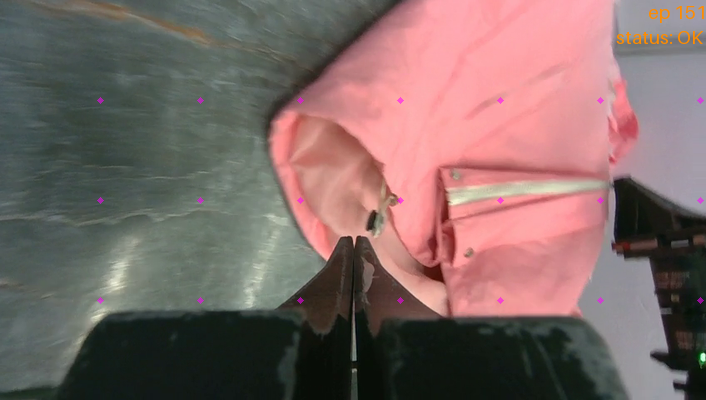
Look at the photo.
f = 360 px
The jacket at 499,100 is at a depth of 0.315 meters.
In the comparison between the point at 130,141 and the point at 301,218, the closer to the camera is the point at 130,141.
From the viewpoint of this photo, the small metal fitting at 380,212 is 0.247 meters away.
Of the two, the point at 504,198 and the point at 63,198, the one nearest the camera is the point at 63,198.
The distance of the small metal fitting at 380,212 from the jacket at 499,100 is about 0.161 meters.
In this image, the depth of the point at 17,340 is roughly 0.140 meters.
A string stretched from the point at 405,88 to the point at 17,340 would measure 0.223 meters.
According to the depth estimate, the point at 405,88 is 0.227 meters from the camera.
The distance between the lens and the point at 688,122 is 0.736 meters.
